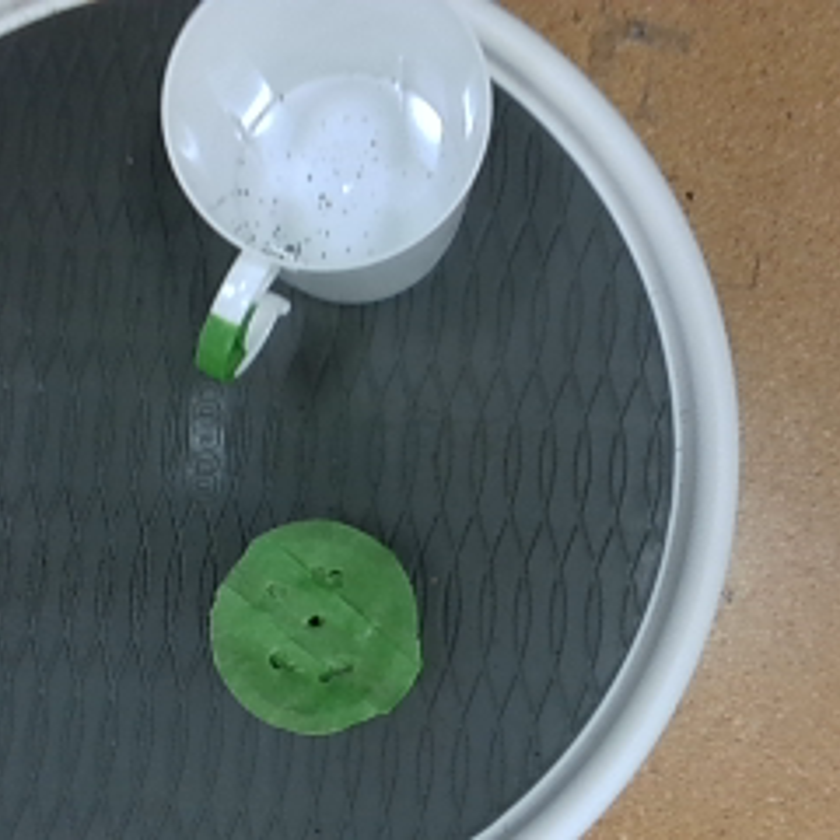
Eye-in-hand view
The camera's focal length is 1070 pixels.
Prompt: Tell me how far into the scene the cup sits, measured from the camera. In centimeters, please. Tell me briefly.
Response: Roughly 30.4 centimetres from the viewpoint.

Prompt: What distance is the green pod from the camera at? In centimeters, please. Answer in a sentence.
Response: It's roughly 27.1 centimetres from the lens.

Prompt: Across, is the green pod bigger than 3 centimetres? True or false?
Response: True.

